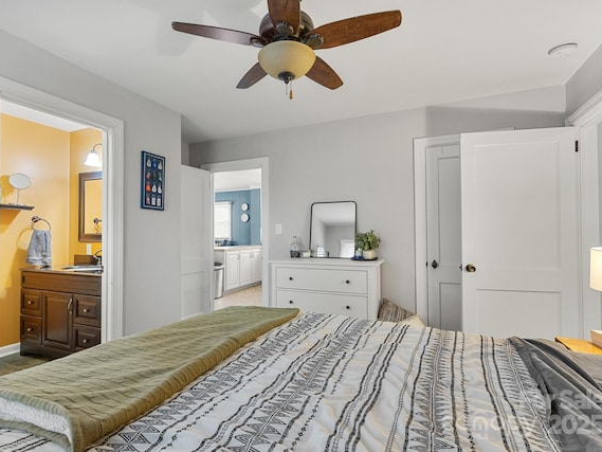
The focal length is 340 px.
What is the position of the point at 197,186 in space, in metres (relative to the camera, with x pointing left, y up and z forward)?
(1.27, 0.48, 4.08)

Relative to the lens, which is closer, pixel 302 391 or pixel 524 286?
pixel 302 391

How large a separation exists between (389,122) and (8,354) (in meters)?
4.50

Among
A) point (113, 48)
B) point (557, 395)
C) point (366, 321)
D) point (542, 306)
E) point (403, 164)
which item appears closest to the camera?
point (557, 395)

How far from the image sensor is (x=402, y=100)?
10.4 ft

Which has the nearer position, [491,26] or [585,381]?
[585,381]

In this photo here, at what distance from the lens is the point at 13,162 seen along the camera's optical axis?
3377mm

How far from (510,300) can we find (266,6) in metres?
2.74

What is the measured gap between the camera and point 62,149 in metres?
3.86

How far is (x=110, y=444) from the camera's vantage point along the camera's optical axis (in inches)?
29.0

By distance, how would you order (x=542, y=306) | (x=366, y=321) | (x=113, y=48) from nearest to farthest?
(x=366, y=321) < (x=113, y=48) < (x=542, y=306)

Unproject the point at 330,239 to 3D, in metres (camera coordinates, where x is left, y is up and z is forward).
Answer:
(-0.33, -0.15, 3.78)

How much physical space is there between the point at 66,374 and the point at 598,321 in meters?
3.31

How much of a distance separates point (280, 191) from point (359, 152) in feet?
3.32

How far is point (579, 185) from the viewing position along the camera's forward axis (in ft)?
8.53

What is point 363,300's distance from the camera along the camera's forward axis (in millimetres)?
3145

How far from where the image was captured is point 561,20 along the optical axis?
201 cm

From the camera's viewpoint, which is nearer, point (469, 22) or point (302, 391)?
point (302, 391)

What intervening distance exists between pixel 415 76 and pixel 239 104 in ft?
5.14

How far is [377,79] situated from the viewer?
2.74 metres

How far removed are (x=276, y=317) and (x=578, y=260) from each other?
7.73 ft

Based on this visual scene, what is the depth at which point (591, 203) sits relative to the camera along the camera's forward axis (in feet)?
8.45

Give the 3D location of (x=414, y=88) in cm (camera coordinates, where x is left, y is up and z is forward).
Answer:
(-96, 117, 290)
